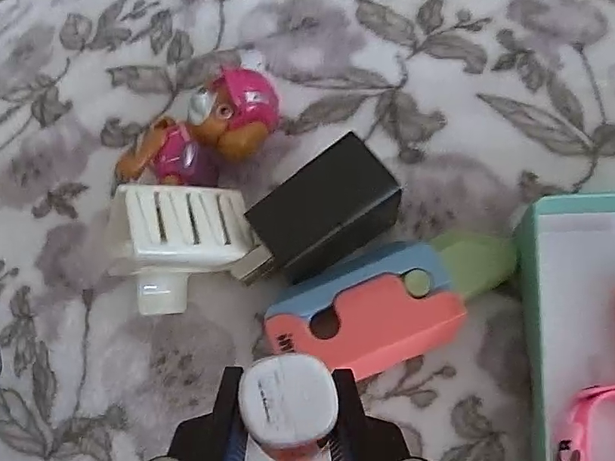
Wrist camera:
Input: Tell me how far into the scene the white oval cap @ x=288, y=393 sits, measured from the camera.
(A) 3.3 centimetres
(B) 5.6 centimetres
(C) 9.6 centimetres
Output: C
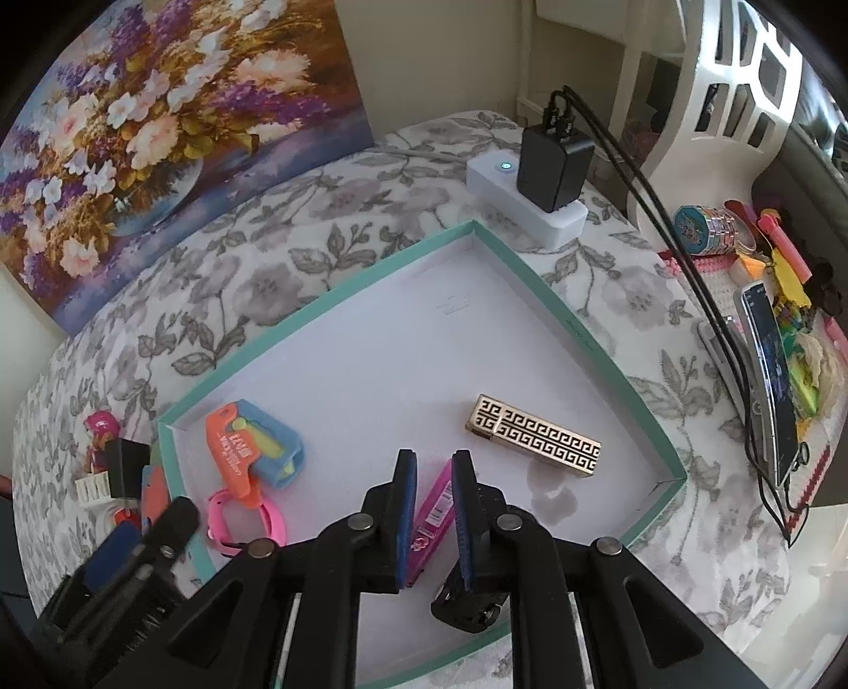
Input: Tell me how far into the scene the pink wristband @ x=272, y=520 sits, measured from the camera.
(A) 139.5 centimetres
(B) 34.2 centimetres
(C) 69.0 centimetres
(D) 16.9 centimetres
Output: D
